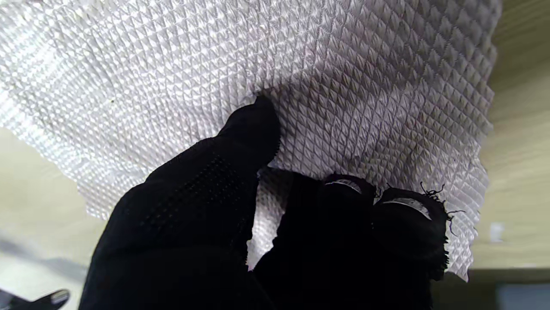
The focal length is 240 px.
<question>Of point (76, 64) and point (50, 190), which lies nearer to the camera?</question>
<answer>point (76, 64)</answer>
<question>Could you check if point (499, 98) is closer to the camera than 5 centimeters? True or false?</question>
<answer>false</answer>
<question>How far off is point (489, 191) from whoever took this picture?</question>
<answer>approx. 10.6 centimeters</answer>
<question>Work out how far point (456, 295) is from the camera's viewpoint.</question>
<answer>approx. 16.3 centimeters</answer>
